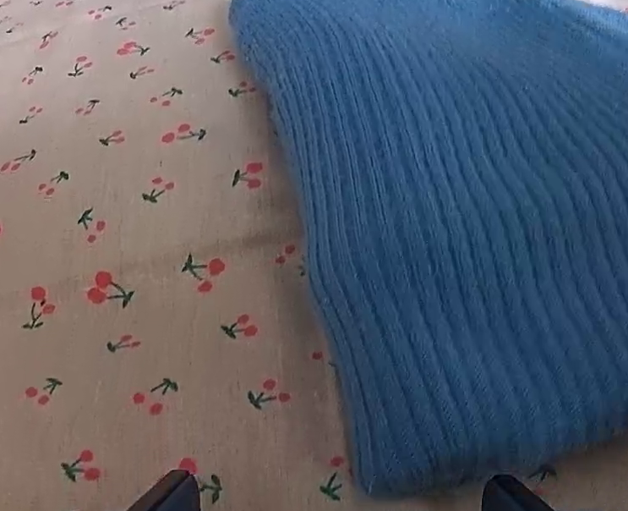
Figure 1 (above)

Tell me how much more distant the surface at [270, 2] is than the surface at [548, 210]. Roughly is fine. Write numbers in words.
nine centimetres
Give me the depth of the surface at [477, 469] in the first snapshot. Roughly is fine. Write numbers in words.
fifteen centimetres
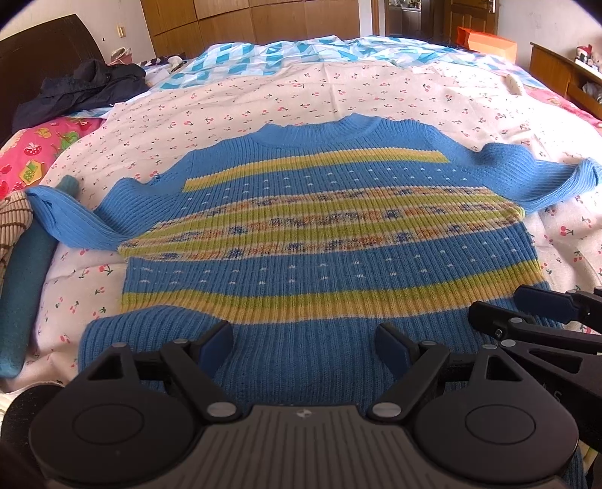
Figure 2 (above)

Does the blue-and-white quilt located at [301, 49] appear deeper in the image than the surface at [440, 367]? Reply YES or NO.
YES
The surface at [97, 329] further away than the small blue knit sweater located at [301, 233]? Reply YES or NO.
NO
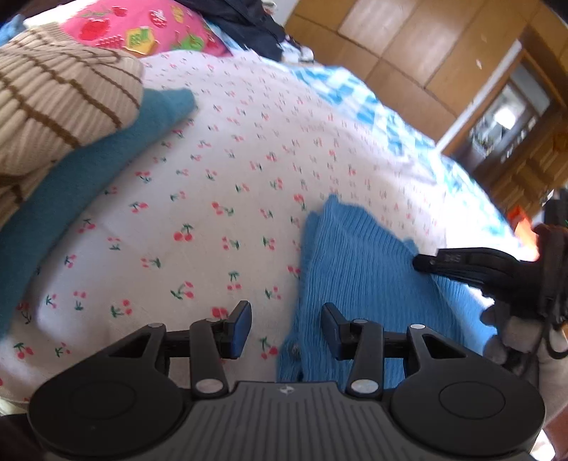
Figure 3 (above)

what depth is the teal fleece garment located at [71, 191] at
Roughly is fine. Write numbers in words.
thirteen centimetres
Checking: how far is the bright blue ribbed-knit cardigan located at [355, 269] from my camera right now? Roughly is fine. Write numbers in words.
twenty-one centimetres
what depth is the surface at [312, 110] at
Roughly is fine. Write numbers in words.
forty-eight centimetres
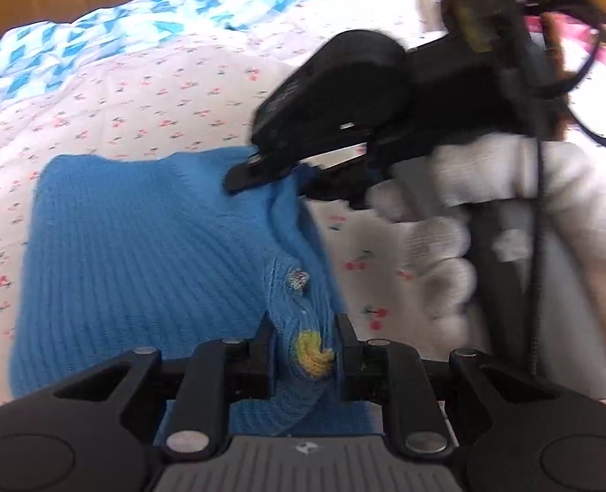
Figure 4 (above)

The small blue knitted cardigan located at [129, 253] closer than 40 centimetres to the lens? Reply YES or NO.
YES
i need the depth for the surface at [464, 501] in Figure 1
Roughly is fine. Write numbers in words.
sixteen centimetres
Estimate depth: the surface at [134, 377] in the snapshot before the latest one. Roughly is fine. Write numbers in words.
six centimetres
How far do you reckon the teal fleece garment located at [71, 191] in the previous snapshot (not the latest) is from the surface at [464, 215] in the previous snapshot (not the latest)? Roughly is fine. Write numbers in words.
sixty-three centimetres
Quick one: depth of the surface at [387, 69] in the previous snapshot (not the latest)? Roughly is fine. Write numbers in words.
one hundred sixty-six centimetres
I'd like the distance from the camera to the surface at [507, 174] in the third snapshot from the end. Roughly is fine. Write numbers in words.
twenty-three centimetres
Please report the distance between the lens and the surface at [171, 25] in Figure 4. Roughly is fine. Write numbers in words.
sixty-four centimetres
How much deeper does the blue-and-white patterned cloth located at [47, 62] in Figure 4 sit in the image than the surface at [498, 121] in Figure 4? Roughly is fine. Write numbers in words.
fifty centimetres
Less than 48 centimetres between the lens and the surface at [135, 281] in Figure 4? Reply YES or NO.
YES
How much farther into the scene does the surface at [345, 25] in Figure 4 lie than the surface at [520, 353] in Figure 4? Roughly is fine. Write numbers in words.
forty-two centimetres
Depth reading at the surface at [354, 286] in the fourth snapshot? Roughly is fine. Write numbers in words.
twenty-four centimetres
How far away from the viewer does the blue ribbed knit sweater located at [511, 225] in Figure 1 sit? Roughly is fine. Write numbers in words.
seventeen centimetres
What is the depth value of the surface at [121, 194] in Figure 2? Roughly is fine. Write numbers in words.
twenty-five centimetres
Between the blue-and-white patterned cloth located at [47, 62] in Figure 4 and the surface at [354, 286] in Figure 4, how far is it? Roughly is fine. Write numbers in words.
seventy-seven centimetres
